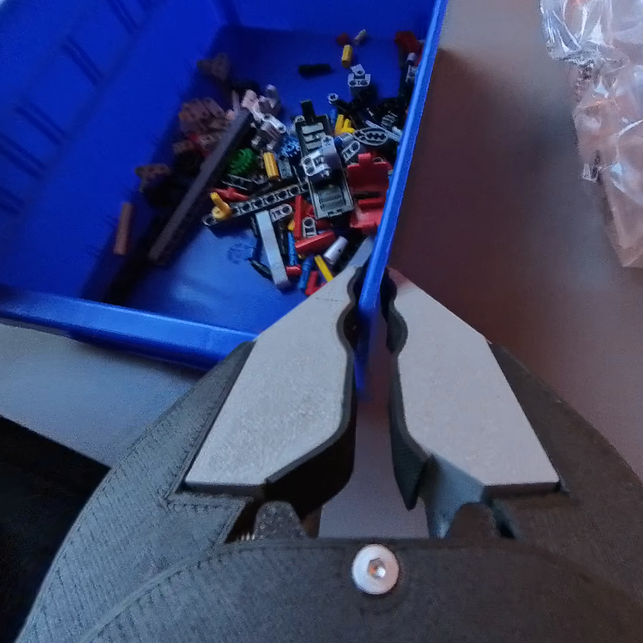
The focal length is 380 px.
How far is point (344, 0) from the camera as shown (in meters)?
0.275

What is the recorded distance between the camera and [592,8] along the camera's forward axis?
0.170 m

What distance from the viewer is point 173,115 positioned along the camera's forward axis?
0.296m

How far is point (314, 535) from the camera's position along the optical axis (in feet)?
0.600

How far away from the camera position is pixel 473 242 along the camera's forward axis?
0.216 meters

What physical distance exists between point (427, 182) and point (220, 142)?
0.449 ft

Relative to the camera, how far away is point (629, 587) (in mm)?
48

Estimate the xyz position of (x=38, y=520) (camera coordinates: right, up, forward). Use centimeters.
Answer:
(-19.7, -14.2, 31.3)

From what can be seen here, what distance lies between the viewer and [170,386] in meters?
0.227

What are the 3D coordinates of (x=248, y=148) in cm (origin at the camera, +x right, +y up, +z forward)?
(-4.5, 11.5, 25.8)

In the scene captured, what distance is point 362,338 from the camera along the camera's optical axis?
125mm

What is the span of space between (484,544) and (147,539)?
4.9 cm

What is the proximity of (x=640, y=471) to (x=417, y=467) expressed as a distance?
0.163 meters

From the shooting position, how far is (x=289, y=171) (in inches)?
9.79

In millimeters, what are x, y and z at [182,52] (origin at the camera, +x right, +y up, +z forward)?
(-98, 199, 292)
